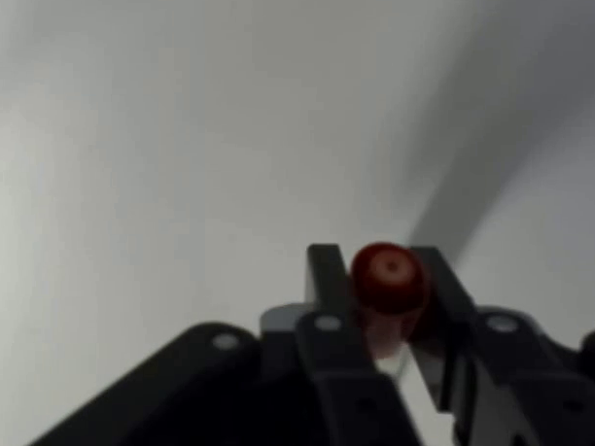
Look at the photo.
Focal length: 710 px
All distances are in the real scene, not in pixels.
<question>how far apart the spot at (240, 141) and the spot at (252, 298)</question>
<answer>~53 mm</answer>
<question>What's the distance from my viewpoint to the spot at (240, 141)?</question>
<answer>I'd estimate 225 mm.</answer>
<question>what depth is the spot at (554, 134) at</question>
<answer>Close to 229 mm.</answer>
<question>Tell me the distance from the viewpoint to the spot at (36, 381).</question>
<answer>Depth: 244 mm.</answer>
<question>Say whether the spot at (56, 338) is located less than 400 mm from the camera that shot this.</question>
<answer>yes</answer>
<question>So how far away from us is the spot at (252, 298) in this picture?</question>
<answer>Roughly 239 mm.</answer>
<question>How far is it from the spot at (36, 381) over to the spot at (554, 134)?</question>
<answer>It's about 191 mm.</answer>
